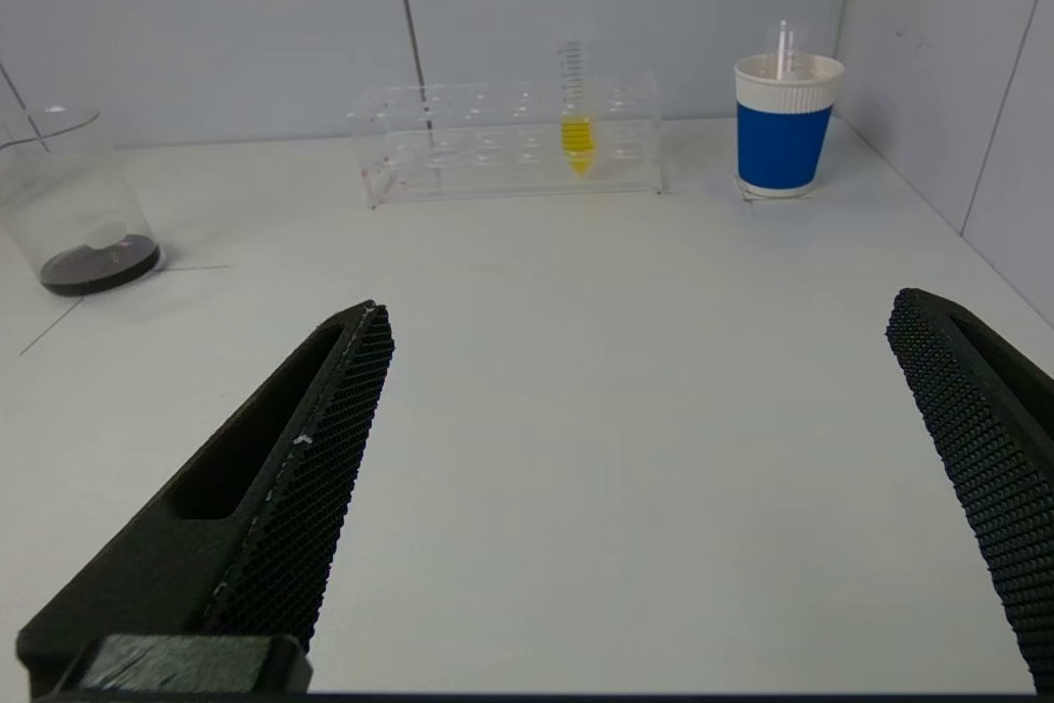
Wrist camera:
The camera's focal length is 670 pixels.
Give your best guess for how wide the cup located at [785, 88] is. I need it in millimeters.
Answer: 63
